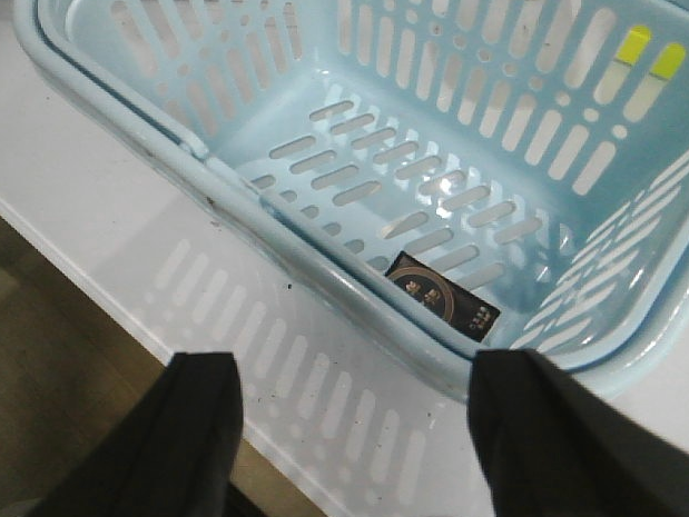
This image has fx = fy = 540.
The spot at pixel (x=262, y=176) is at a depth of 16.3 inches.
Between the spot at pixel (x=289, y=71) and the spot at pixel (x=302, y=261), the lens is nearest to the spot at pixel (x=302, y=261).
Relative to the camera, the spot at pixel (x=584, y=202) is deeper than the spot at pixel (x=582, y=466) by 11.2 inches.
